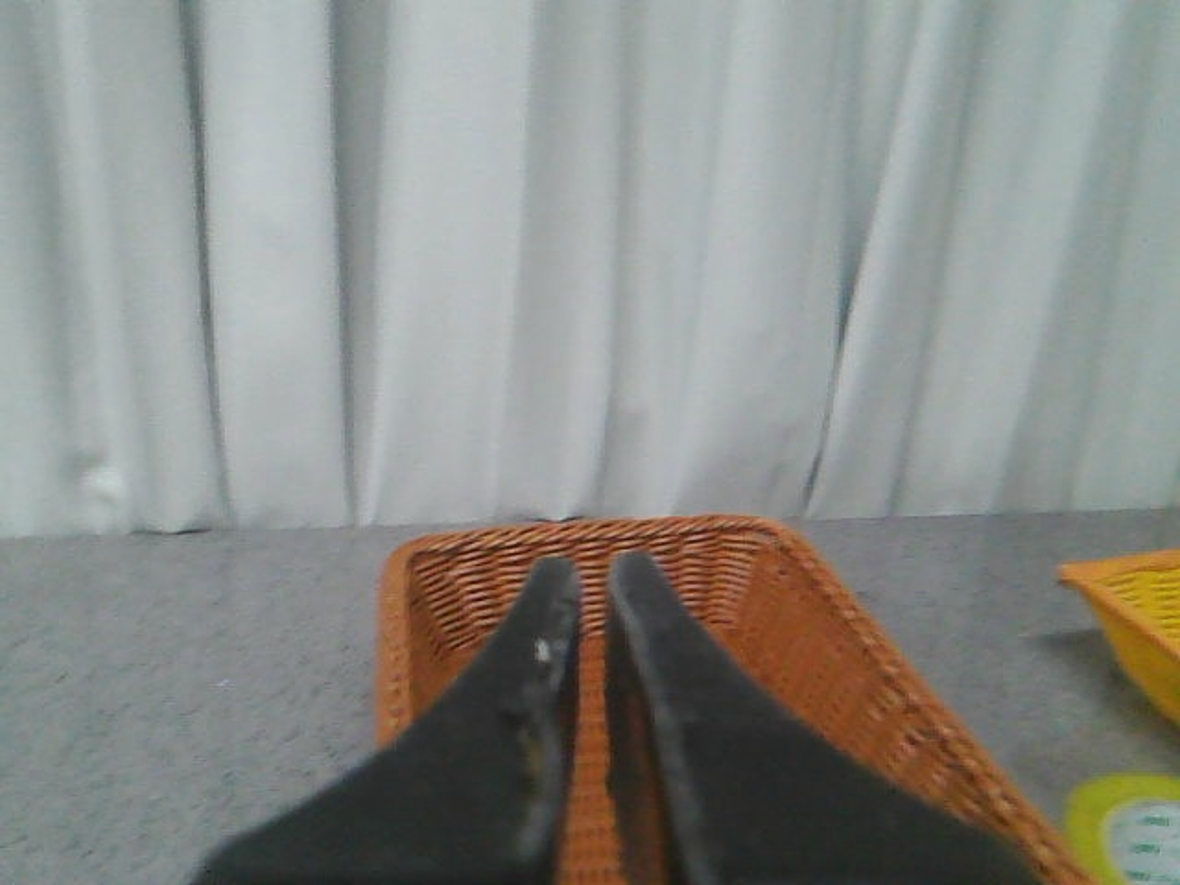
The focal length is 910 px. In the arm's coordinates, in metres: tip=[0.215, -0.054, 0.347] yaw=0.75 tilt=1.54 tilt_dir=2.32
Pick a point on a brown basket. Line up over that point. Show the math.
Brown basket: pixel (747, 576)
Spot straight below the gripper: below the picture
Gap right in the picture ≈ 0.119 m
Gap up in the picture ≈ 0.362 m
Picture right, in the arm's axes = (cos(yaw), sin(yaw)) = (cos(0.75), sin(0.75)) = (0.732, 0.682)
Picture up, in the arm's axes = (-sin(yaw), cos(yaw)) = (-0.682, 0.732)
Move = gap right × picture right + gap up × picture up = 0.119 × (0.732, 0.682) + 0.362 × (-0.682, 0.732) = (-0.160, 0.346) m
Target = tip + move = (0.215, -0.054) + (-0.160, 0.346) = (0.055, 0.292) m
Length of the move = √((-0.160)² + 0.346²) = 0.381 m
Lined up before the move (within 0.02 m)? 0.381 ≥ 0.02, so no
